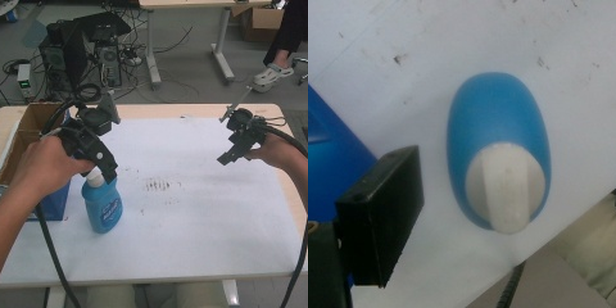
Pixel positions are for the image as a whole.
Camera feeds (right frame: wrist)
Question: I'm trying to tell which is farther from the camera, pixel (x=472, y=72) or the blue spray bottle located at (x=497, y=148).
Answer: pixel (x=472, y=72)

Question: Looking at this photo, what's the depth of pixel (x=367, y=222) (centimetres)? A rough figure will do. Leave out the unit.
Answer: 7

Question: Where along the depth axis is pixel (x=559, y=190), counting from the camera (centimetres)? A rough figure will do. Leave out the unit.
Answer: 30

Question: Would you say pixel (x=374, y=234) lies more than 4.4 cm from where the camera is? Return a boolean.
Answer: True

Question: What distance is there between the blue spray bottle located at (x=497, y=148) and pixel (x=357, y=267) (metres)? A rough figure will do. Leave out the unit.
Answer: 0.06

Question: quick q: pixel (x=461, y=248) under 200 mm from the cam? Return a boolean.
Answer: False

